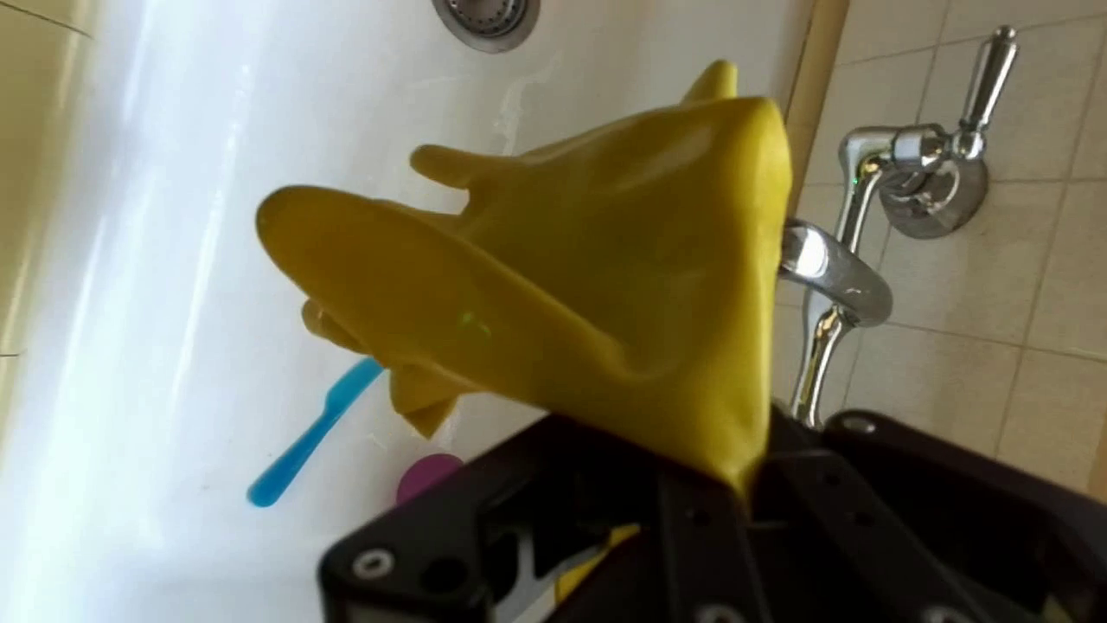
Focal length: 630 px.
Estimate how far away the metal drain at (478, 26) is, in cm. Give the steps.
Actual size ≈ 8.6 cm
Endpoints: (446, 26), (533, 26)
Size in the image = 533 − 446 = 87 px
Distance = focal length × actual size / size in the image = 630 × 8.6 / 87 = 62.3 cm
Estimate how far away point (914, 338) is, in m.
0.47
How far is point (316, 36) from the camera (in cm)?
50.8
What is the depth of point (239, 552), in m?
0.54
